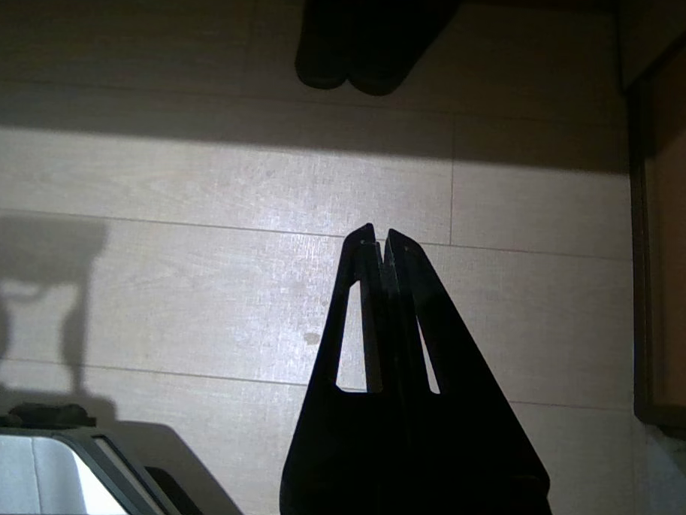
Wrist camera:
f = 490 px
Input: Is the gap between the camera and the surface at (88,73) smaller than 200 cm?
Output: Yes.
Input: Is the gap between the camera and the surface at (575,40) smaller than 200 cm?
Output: Yes.
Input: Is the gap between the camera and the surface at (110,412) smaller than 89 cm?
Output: Yes.
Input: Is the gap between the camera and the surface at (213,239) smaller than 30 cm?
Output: No.
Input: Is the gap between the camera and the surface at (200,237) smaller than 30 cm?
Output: No.
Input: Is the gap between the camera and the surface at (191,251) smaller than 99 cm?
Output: Yes.
